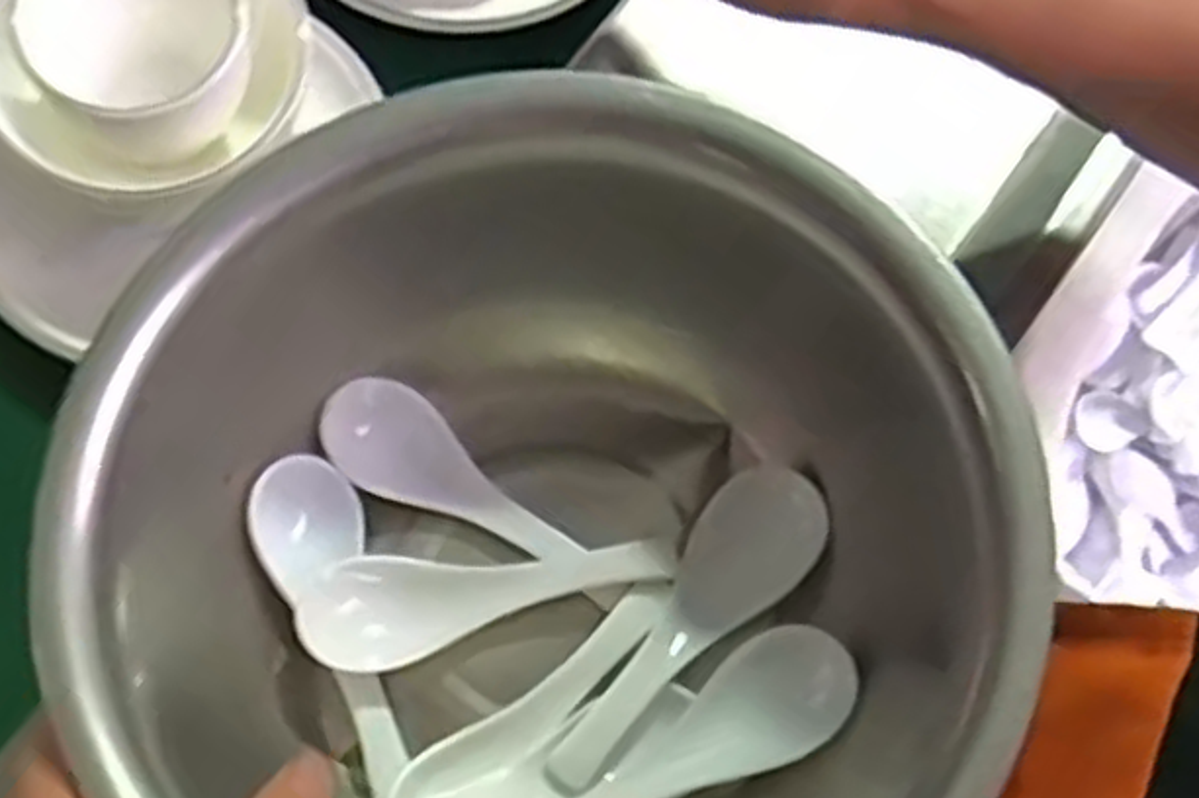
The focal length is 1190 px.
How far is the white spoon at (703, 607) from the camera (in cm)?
36.4
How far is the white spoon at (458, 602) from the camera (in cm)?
37.3
